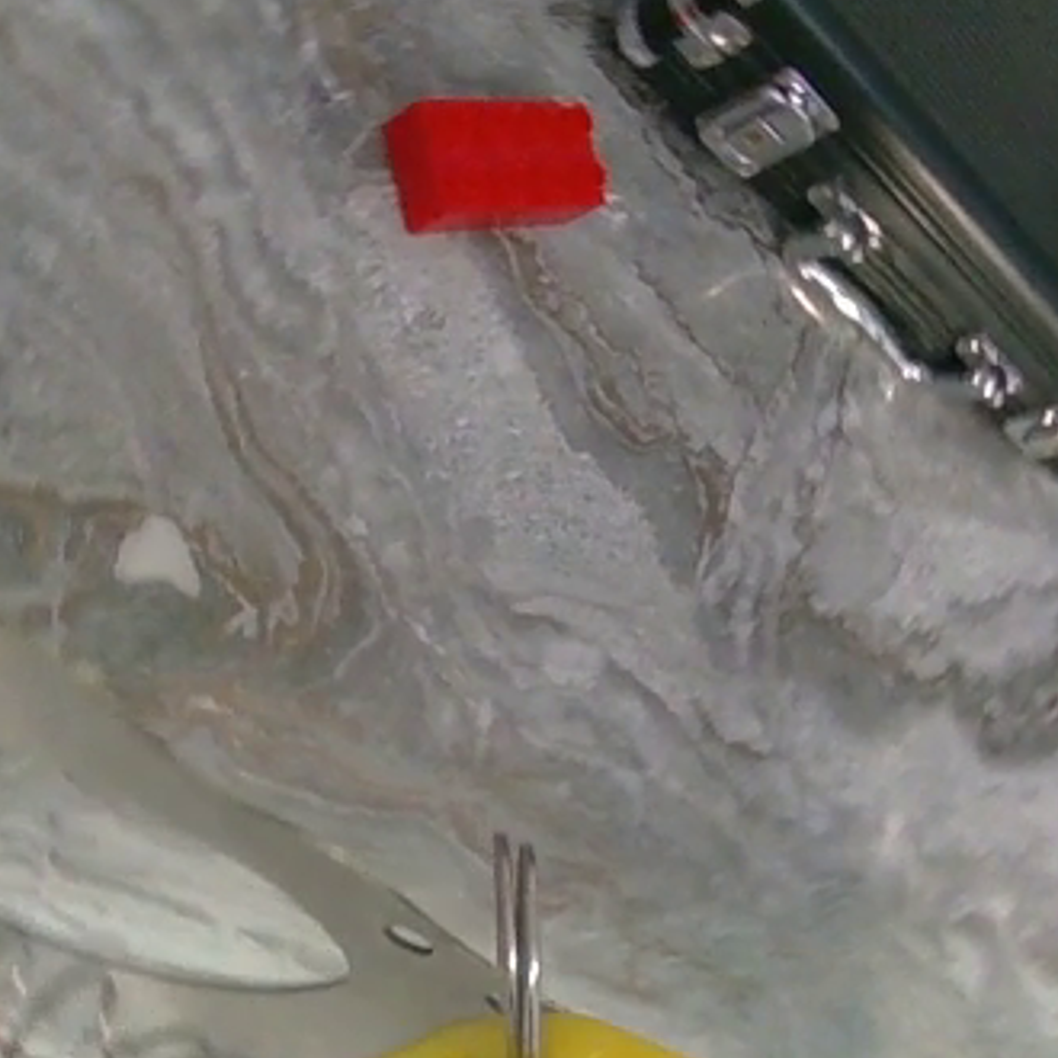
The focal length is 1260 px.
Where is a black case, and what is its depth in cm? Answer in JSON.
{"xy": [921, 40], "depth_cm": 40.9}
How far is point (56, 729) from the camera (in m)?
0.28
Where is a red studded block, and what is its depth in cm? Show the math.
Location: (479, 165)
Edge pixels: (491, 102), (500, 226)
Apparent span = √((500 - 491)² + (226 - 102)²) = 124 px
Actual span ≈ 3.4 cm
Depth = focal length × actual span / apparent span = 1260 × 3.4 / 124 = 34.5 cm
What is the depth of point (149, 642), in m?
0.30
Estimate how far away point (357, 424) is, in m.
0.34
